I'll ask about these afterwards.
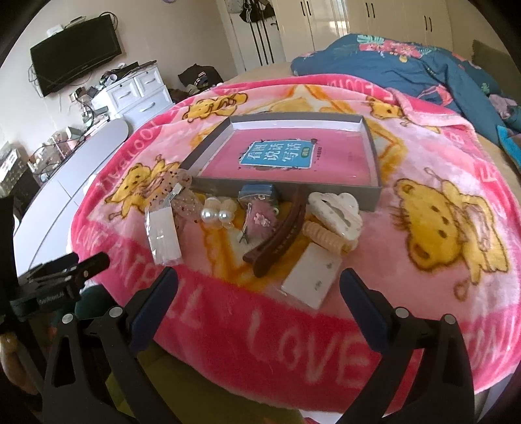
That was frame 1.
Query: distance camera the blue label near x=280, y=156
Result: 335 mm.
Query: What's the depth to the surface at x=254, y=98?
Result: I'd say 597 mm.
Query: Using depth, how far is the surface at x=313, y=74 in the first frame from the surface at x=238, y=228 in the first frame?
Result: About 697 mm.
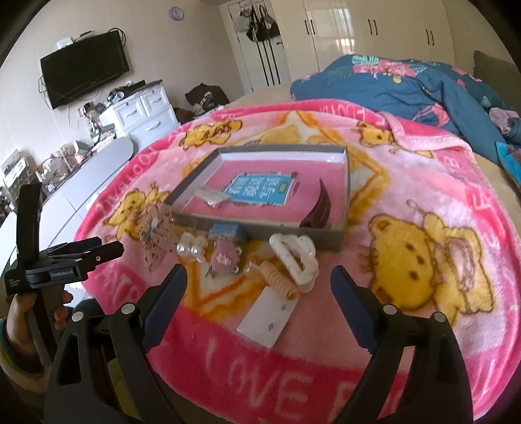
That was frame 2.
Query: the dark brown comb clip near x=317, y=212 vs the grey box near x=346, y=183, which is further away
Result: The grey box is further.
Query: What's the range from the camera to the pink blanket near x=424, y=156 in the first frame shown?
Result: 267 mm from the camera.
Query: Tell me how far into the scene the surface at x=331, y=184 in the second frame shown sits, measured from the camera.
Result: The depth is 338 mm.
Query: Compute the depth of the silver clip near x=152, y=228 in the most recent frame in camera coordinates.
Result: Roughly 277 mm from the viewpoint.
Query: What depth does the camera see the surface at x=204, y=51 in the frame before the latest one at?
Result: Looks like 2019 mm.
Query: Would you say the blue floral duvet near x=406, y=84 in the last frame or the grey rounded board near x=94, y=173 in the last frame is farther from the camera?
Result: the grey rounded board
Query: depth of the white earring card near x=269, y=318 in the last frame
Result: The white earring card near x=269, y=318 in the last frame sits about 187 mm away.
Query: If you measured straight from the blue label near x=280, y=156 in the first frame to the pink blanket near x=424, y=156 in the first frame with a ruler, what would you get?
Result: I'd say 279 mm.
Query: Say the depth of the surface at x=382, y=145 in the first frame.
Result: Roughly 315 mm.
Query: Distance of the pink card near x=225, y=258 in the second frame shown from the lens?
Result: 232 mm or so.
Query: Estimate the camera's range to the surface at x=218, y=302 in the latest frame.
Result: The surface at x=218, y=302 in the latest frame sits about 220 mm away.
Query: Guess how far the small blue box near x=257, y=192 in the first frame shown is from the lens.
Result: Depth: 242 mm.
